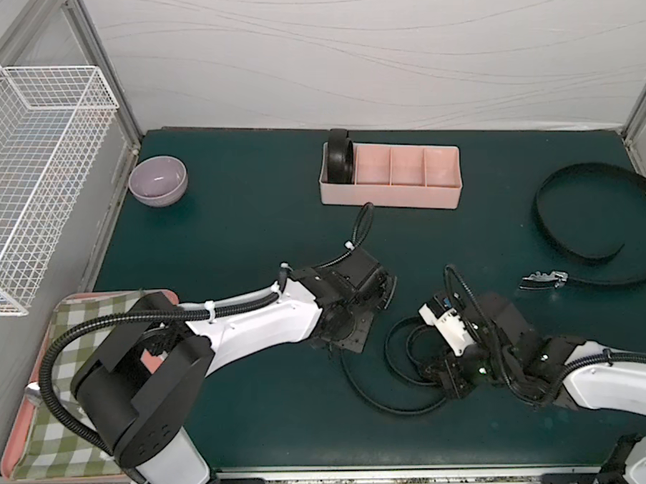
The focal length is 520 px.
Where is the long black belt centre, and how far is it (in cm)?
(340, 156), 102.9 cm
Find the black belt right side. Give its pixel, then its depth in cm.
(532, 279), 95.6 cm
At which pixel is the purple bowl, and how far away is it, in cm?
(157, 181), 109.9 cm
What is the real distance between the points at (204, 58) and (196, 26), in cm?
8.0
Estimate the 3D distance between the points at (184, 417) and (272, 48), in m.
0.785
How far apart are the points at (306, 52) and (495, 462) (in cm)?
82.9
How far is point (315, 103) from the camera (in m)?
1.206
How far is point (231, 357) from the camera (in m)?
0.522
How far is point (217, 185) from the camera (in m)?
1.086
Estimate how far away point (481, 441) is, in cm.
81.3
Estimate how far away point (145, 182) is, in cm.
109.2
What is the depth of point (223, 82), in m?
1.173
